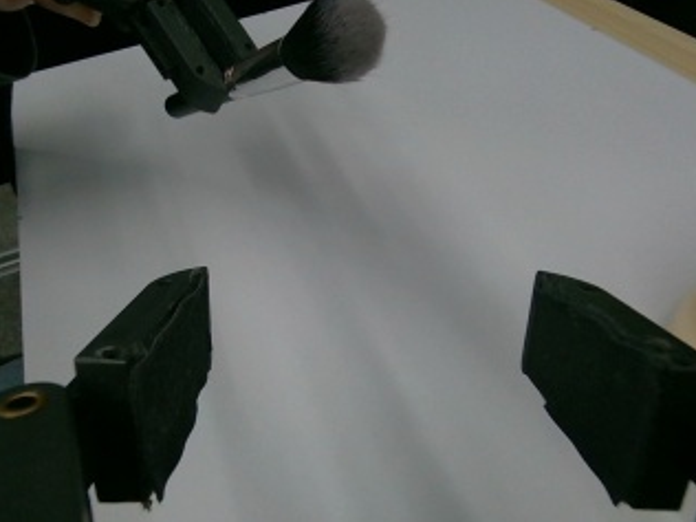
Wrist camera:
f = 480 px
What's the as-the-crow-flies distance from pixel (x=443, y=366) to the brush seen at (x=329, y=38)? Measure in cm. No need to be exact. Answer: 17 cm
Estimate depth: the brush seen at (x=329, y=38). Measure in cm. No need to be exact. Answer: 12 cm
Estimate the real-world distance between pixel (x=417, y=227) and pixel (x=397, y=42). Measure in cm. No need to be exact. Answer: 23 cm
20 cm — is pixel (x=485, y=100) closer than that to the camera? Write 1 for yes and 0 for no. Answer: 0
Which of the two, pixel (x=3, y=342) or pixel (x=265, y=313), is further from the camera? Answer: Pixel (x=3, y=342)
